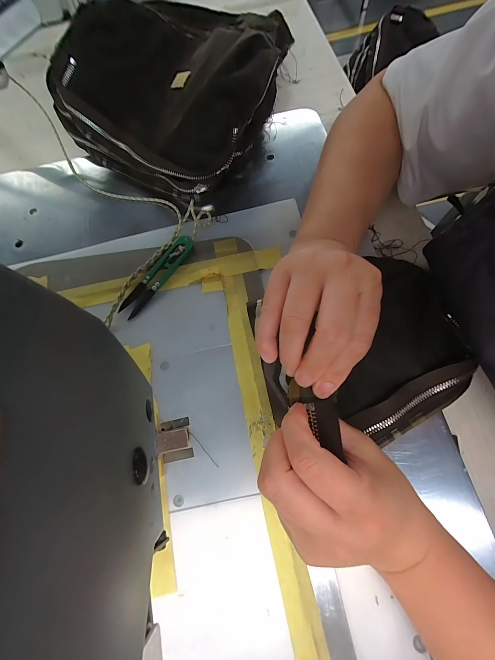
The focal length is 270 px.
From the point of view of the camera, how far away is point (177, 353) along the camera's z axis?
26.4 cm

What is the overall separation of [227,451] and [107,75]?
0.441m

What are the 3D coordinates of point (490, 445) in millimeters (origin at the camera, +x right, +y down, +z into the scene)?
(206, 98, 227)

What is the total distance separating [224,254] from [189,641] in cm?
32.7

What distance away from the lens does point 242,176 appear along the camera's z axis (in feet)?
1.119

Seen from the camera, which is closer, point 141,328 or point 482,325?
point 482,325

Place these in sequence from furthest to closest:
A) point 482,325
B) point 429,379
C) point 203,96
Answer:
point 203,96
point 429,379
point 482,325

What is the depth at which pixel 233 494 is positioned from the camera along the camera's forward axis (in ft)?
0.724

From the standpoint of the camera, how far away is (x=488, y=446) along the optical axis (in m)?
0.227

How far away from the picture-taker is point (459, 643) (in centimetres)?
14.4

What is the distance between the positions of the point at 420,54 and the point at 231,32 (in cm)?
17.6

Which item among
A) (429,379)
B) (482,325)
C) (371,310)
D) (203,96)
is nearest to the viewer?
(371,310)

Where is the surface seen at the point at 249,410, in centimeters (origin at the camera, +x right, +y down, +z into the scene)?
(0.1, 7.3, 24.0)

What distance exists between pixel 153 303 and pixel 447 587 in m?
0.302

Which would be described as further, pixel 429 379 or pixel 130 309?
pixel 130 309

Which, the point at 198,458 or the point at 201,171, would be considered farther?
the point at 201,171

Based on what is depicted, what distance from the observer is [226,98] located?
0.823 feet

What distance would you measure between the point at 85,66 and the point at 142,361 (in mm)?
347

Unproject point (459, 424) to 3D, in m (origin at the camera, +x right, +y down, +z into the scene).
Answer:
(0.185, 0.083, 0.235)

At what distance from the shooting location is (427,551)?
15.4cm

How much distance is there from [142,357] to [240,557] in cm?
18.9

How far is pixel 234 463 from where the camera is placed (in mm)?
227

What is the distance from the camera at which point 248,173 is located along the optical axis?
33.9 cm
